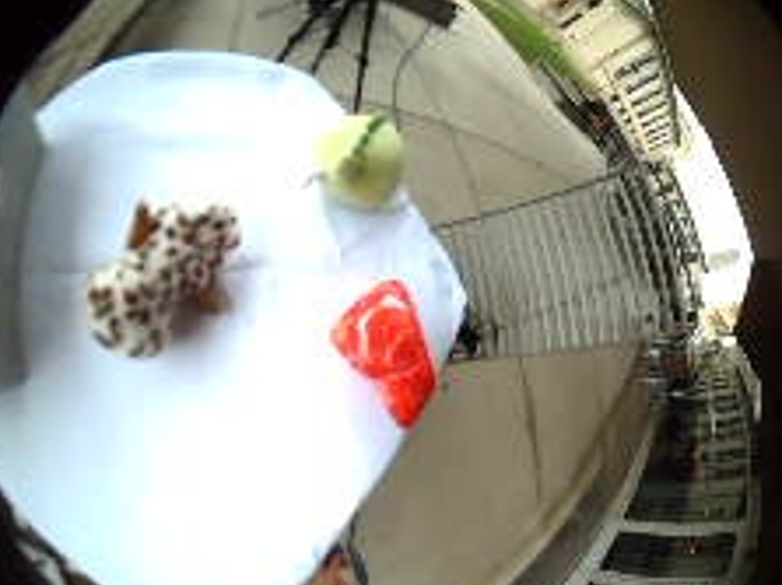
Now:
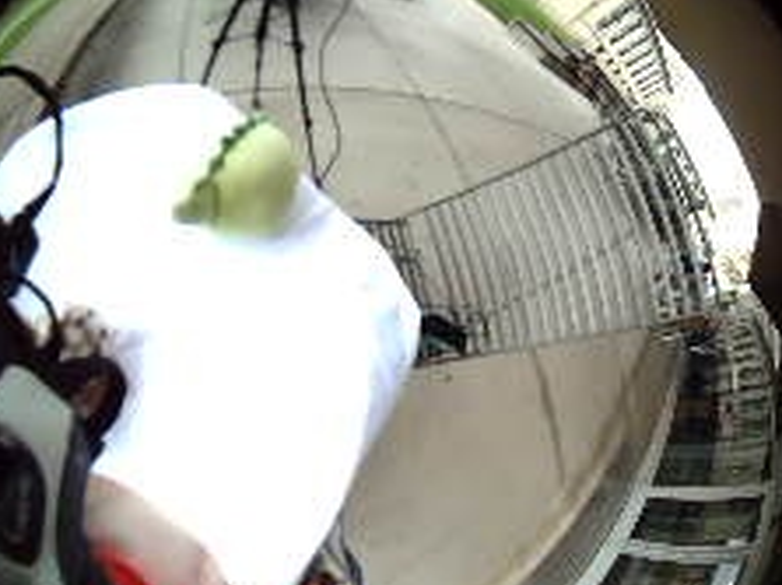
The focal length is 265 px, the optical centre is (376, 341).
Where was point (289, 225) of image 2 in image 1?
[381, 214]
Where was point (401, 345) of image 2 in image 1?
[447, 325]
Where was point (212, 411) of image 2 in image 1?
[305, 347]
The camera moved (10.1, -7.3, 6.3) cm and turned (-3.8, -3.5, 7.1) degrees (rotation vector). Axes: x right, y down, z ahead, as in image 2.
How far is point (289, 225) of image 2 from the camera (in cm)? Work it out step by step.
Same point in image 1: (381, 214)
Lens distortion: too large to triangulate
Estimated depth ≈ 27.0 cm
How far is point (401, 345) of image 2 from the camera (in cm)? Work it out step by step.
Same point in image 1: (447, 325)
Lens distortion: small
Corrected for the turn = (447, 325) rotated by (3.8, 3.5, -7.1) degrees = (462, 297)
Parallax in x = 462 - 401 = 61 px
Pixels from centre = 462 - 376 = 86 px
Depth = (focal length × move right - pixels from centre × move ahead) / parallax = (265 × 10.1 - 86 × 6.3) / 61 = (2676.5 - 541.8) / 61 = 2134.7 / 61 = 35.0 cm
